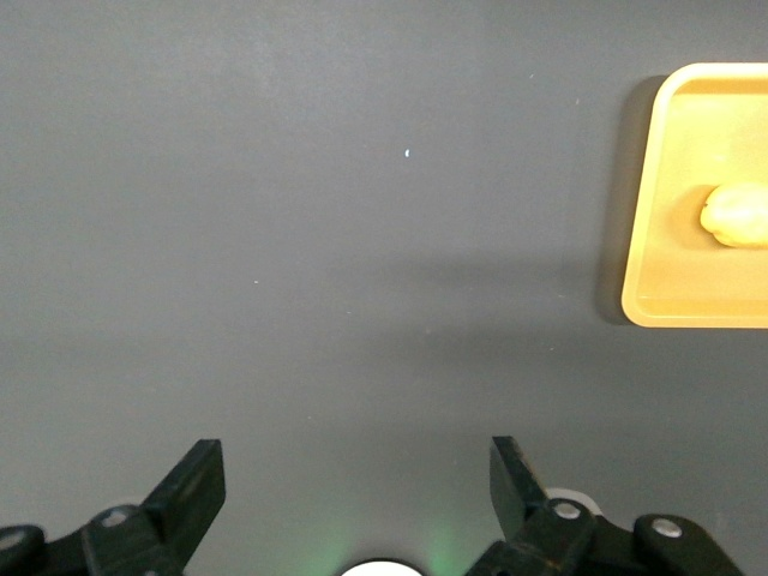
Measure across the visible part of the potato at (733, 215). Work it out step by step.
Actual size ≈ 6.3 cm
Edges: (733, 184), (733, 246)
Size in the image = 246 - 184 = 62 px
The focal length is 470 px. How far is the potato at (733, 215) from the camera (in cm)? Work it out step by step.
Distance from the camera = focal length · actual size / size in the image = 470 · 6.3 / 62 = 47.8 cm
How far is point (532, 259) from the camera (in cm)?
51.2
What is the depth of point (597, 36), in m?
0.45
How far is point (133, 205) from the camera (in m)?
0.50
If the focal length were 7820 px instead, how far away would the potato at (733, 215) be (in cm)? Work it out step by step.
Distance from the camera = focal length · actual size / size in the image = 7820 · 6.3 / 62 = 794.6 cm
